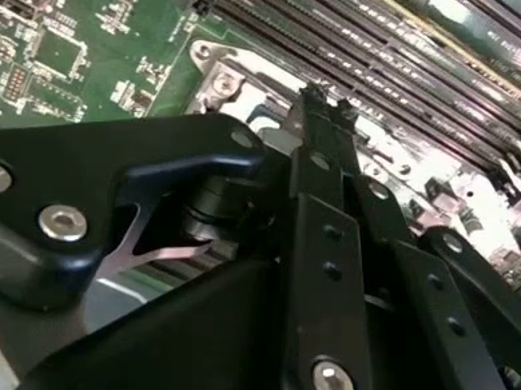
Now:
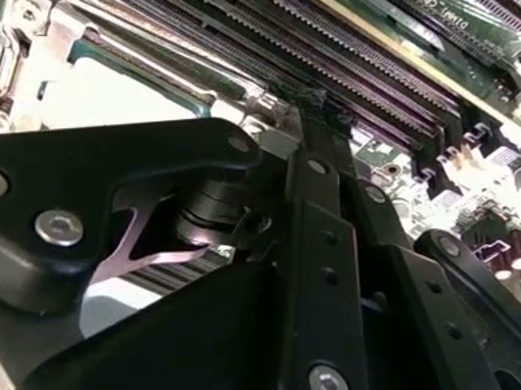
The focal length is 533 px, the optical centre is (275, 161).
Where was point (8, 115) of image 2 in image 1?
hidden
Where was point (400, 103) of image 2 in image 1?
[482, 139]
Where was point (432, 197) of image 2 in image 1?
[512, 205]
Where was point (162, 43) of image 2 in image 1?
hidden
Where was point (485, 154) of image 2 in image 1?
out of view
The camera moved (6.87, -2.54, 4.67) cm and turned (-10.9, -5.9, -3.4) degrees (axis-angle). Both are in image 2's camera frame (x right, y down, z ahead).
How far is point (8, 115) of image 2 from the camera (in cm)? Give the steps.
In image 1: hidden, so can't triangulate
Depth by eye ≈ 16.5 cm
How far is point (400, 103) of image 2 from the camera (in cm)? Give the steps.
In image 1: (482, 139)
Lens distortion: small
With the camera's turn undone = (482, 139) rotated by (10.9, 5.9, 3.4) degrees = (559, 47)
Parallax in x = 559 - 400 = 159 px
Pixels from centre = 559 - 275 = 284 px
Depth = (focal length × move right - pixels from centre × move ahead) / parallax = (533 × 6.87 - 284 × 4.67) / 159 = (3661.71 - 1326.28) / 159 = 2335.43 / 159 = 14.7 cm
